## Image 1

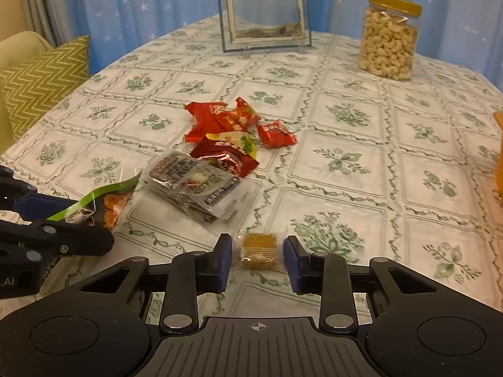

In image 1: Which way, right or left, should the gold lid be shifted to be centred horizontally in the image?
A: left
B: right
A
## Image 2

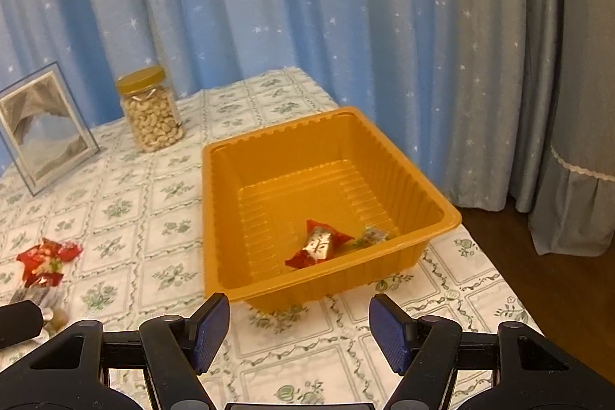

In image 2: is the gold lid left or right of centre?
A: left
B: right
A
